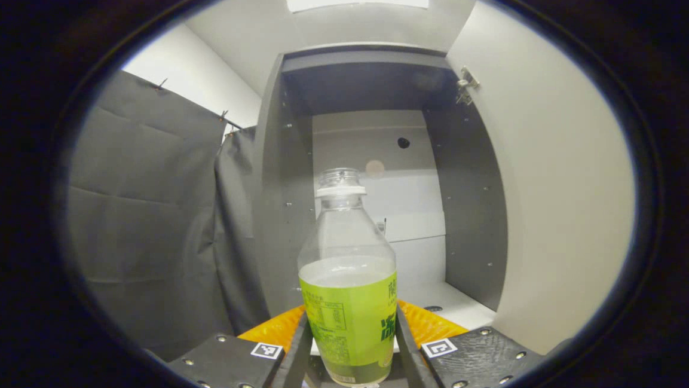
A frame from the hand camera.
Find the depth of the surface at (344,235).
100 mm
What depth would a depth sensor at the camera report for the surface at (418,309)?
102 mm
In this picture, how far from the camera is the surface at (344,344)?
77 mm
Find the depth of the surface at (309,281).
89 mm
